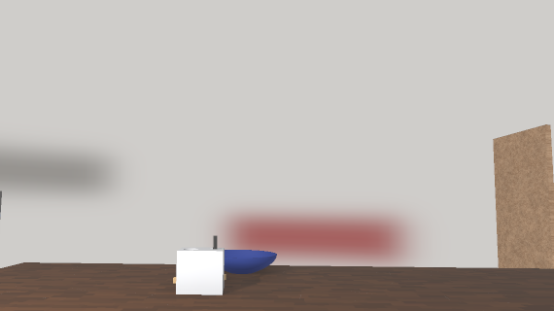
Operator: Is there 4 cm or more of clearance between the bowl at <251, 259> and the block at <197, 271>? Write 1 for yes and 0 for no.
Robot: 1
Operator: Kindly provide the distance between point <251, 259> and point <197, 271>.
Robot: 17 cm
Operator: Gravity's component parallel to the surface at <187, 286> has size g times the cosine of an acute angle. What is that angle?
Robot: 0°
